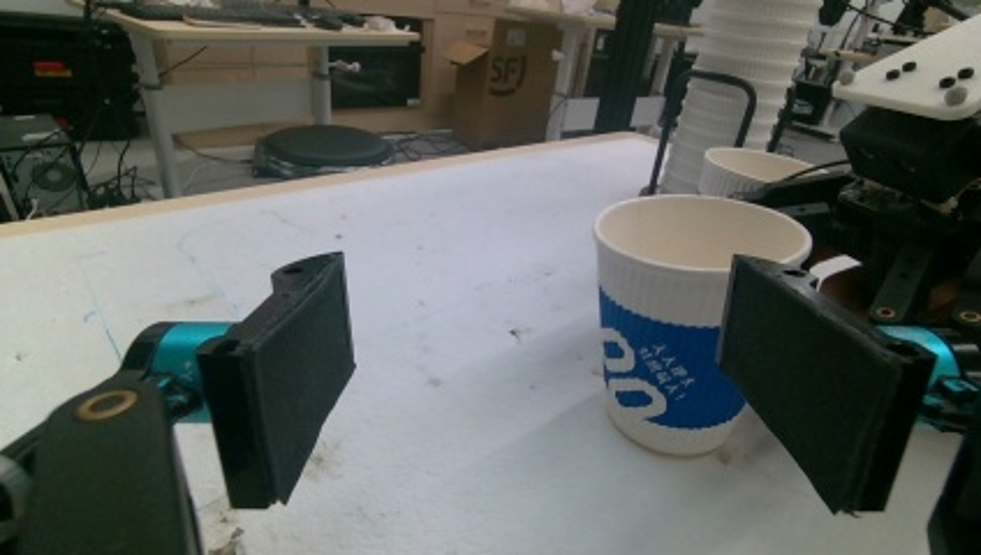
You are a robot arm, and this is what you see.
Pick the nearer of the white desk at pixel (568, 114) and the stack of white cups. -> stack of white cups
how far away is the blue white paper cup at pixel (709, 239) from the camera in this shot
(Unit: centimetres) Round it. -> 22
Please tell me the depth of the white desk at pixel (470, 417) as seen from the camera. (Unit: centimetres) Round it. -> 23
